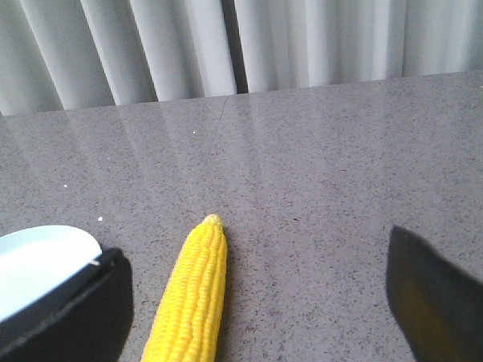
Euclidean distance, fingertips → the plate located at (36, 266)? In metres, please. 0.386 metres.
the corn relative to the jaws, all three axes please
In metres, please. Left by 0.052 metres, down by 0.128 metres, forward by 0.149 metres.
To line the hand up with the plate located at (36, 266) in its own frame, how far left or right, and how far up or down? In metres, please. Left by 0.232 metres, down by 0.175 metres.
